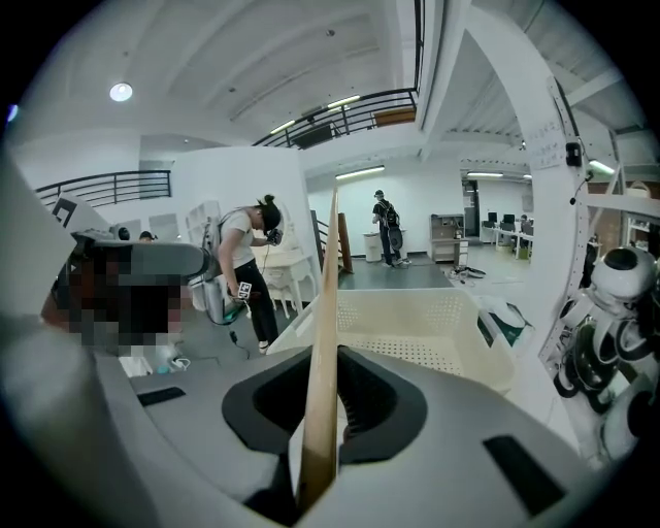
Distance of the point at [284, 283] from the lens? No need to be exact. 5 ft
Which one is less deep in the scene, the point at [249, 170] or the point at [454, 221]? the point at [249, 170]
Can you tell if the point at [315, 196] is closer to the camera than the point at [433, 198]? no
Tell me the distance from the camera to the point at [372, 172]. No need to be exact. 12 ft
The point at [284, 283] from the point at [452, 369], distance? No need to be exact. 5 ft
